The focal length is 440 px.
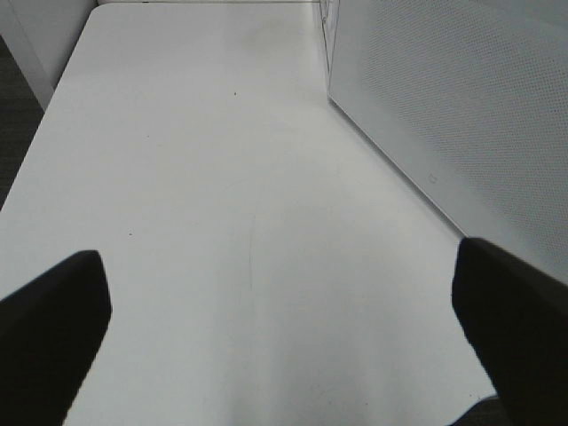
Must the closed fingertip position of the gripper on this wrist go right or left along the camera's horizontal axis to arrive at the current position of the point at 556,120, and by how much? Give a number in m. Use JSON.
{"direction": "right", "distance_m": 0.178}

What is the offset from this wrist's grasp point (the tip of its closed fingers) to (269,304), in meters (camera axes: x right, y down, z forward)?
(-0.011, 0.067, 0.266)

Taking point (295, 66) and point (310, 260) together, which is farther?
point (295, 66)

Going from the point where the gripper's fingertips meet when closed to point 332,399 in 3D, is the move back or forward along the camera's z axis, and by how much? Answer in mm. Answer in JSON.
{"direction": "forward", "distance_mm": 219}

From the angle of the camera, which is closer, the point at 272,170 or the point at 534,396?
the point at 534,396

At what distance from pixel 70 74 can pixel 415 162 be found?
1.511 ft

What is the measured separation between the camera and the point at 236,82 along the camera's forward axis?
582mm

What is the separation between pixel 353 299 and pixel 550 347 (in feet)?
1.03

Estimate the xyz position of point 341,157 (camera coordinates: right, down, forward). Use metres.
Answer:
(0.067, -0.041, 0.498)

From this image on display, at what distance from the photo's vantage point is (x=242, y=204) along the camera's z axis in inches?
17.99

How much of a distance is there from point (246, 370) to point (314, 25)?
0.51 meters

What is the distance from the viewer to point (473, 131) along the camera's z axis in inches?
13.99

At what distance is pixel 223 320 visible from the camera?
0.38 meters

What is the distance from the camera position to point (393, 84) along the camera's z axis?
426mm

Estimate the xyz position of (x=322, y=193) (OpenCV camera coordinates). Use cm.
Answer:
(4.3, -0.1, 46.6)

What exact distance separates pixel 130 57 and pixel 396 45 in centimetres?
38.7

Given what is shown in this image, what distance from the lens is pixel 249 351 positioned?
36.2 cm

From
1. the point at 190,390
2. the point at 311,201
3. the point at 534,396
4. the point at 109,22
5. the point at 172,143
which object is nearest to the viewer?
the point at 534,396

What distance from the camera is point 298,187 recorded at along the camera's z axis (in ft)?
1.54

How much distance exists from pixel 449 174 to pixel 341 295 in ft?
0.49

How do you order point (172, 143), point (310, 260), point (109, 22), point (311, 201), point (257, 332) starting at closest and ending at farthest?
point (257, 332) < point (310, 260) < point (311, 201) < point (172, 143) < point (109, 22)

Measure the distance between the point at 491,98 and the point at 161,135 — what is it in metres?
0.35

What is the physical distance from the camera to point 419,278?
40.4cm

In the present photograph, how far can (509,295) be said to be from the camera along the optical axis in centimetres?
9.7

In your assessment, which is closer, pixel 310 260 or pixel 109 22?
pixel 310 260

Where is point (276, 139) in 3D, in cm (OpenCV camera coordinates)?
(-0.7, -6.4, 51.6)

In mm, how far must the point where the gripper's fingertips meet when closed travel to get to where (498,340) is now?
53
